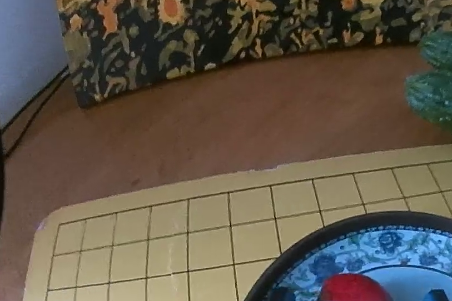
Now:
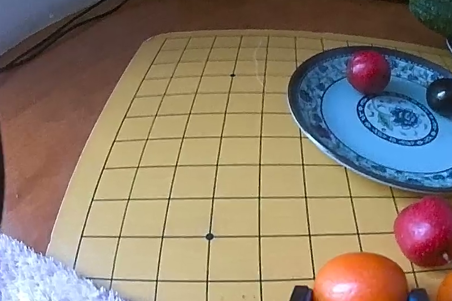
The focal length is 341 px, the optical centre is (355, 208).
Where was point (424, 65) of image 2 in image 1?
[445, 229]
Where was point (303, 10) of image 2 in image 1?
[244, 108]
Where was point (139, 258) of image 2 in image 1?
out of view
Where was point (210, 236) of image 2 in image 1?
out of view
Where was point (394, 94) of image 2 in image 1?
out of view
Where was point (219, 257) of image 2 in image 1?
out of view
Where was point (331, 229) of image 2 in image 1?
out of view
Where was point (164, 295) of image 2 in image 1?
out of view
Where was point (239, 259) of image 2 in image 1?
out of view
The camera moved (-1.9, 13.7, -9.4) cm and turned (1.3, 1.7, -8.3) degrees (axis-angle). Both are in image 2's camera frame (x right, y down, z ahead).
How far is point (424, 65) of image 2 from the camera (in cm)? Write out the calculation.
In image 1: (445, 229)
Lens distortion: too large to triangulate
Estimated depth ≈ 25.6 cm
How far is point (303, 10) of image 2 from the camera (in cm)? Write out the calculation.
In image 1: (244, 108)
Lens distortion: too large to triangulate
Estimated depth ≈ 32.1 cm
